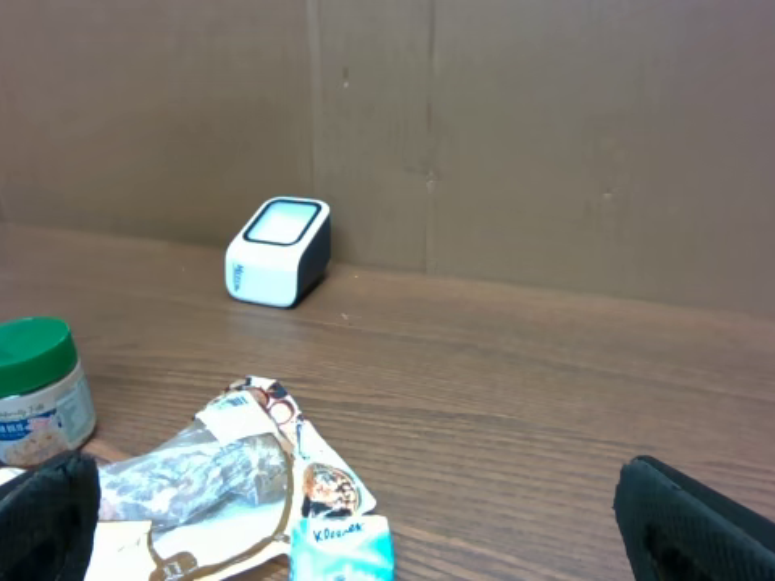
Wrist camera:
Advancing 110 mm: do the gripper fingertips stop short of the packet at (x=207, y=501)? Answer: yes
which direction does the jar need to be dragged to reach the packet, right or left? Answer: right
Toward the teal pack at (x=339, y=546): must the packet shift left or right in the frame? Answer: right
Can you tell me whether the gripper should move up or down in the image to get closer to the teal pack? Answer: down
